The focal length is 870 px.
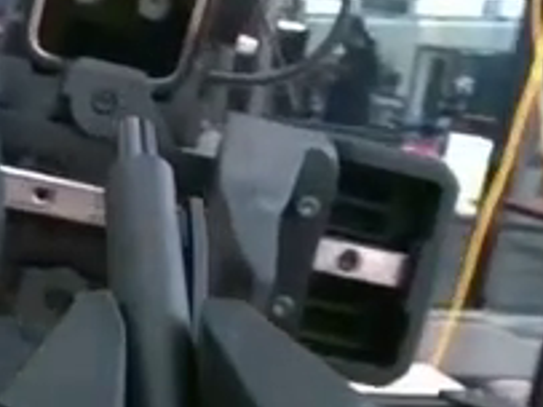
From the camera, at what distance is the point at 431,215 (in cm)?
22.5

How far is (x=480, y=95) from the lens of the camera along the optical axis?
388.6 centimetres

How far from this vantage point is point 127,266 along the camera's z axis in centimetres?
10.4

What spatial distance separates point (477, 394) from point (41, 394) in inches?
29.12

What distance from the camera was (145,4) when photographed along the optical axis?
0.224m

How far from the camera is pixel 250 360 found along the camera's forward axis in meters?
0.086

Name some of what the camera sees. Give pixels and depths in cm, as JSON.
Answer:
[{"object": "thin black pen", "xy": [137, 236], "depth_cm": 10.7}]

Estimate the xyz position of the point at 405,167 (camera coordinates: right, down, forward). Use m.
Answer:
(0.031, -0.009, 0.228)

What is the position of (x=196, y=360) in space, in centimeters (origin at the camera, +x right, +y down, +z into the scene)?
(-0.8, 1.6, 9.2)

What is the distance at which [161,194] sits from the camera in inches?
4.46

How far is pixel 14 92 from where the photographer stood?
0.198 m

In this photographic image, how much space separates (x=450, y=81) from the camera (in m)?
3.809
